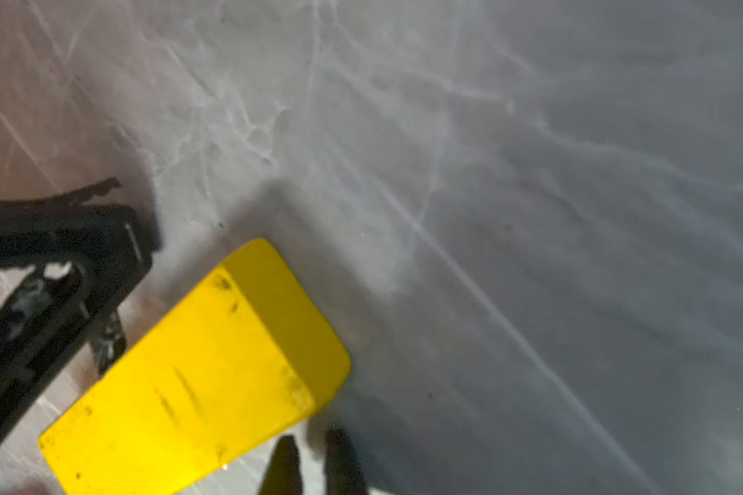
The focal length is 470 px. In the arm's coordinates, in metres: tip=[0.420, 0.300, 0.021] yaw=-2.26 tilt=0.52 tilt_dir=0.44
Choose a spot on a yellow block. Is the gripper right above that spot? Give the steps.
Yellow block: at (242, 365)
Where the gripper would land: (317, 460)
Gap right in the picture ≈ -0.009 m
Gap up in the picture ≈ 0.025 m
Picture right, in the arm's axes = (cos(yaw), sin(yaw)) = (cos(-2.26), sin(-2.26)) = (-0.636, -0.772)
Picture up, in the arm's axes = (-sin(yaw), cos(yaw)) = (0.772, -0.636)
Move = gap right · picture right + gap up · picture up = -0.009 · (-0.636, -0.772) + 0.025 · (0.772, -0.636) = (0.025, -0.009) m
Goal = tip + move = (0.420, 0.300) + (0.025, -0.009) = (0.445, 0.291) m
Distance to move = √(0.025² + (-0.009)²) = 0.027 m
Lined up (within 0.02 m)? 0.027 ≥ 0.02, so no
